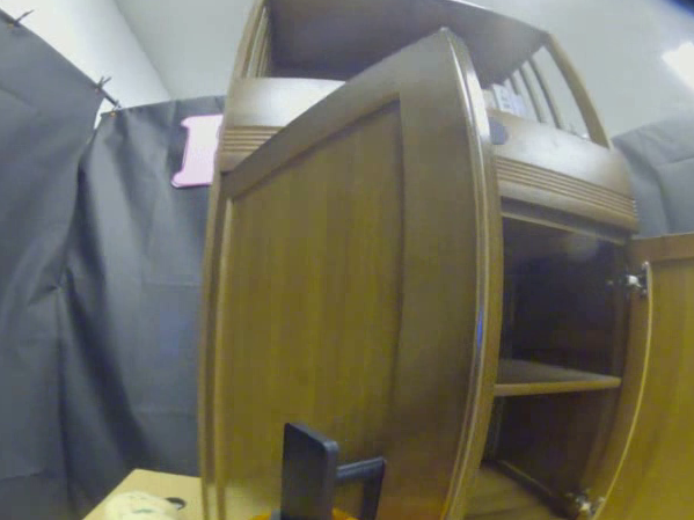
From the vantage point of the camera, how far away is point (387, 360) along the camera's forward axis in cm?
17.5

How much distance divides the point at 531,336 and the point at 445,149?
27.75 inches

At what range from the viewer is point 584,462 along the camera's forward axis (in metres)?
0.450

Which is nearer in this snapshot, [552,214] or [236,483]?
[236,483]

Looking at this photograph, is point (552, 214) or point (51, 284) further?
point (51, 284)

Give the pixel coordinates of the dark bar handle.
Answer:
[306,471]

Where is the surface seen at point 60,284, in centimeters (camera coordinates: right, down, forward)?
(-94.0, 4.5, 96.5)

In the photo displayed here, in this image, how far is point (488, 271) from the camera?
14.0 cm

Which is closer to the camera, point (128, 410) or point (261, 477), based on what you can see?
point (261, 477)

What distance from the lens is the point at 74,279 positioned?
3.241ft

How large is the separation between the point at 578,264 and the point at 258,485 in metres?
0.678

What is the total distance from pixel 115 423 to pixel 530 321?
1181 mm

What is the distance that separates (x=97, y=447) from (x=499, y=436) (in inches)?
45.51

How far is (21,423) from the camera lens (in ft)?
2.120

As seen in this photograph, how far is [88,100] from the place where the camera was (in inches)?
47.64

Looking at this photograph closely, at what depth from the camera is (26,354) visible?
755 mm

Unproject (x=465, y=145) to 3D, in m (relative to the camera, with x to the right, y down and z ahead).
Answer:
(0.053, -0.059, 0.153)

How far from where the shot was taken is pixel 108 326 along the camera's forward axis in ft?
3.155
